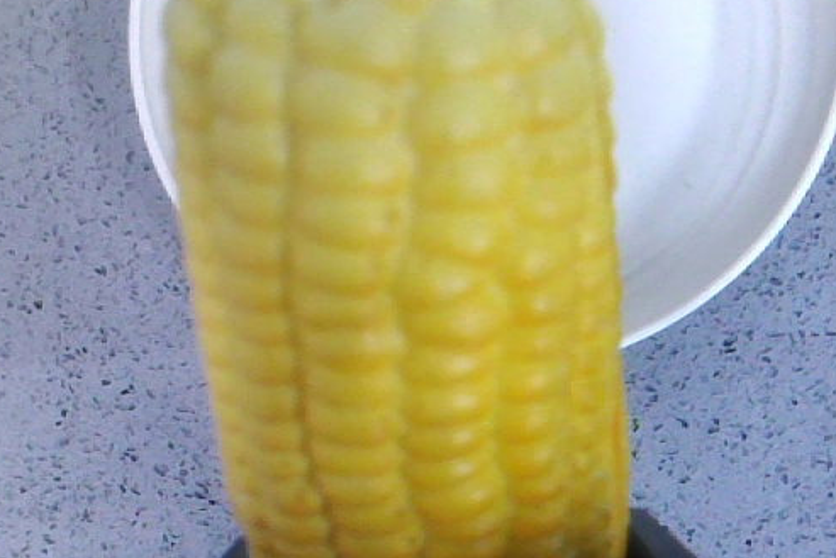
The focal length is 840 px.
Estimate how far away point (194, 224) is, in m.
0.08
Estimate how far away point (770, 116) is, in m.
0.23
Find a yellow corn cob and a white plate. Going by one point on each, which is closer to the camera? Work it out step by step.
Yellow corn cob: at (395, 173), depth: about 7.1 cm
White plate: at (731, 77), depth: about 24.0 cm
Compare the depths: 7.1 < 24.0
Closer: yellow corn cob
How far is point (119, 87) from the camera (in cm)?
26.6
